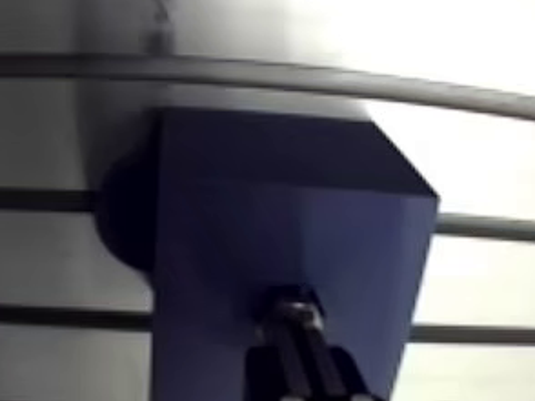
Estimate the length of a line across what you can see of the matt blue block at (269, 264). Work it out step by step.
Actual span ≈ 7.2 cm
Edges: (156, 259), (421, 272)
Apparent span = √((421 - 156)² + (272 - 259)²) = 265 px
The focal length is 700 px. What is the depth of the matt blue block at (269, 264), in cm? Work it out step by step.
Distance from the camera = focal length · actual span / apparent span = 700 · 7.2 / 265 = 19.0 cm
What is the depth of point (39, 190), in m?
0.26
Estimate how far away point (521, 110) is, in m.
0.23
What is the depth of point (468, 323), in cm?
27.4
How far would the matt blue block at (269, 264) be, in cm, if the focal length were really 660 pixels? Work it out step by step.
Distance from the camera = focal length · actual span / apparent span = 660 · 7.2 / 265 = 17.9 cm
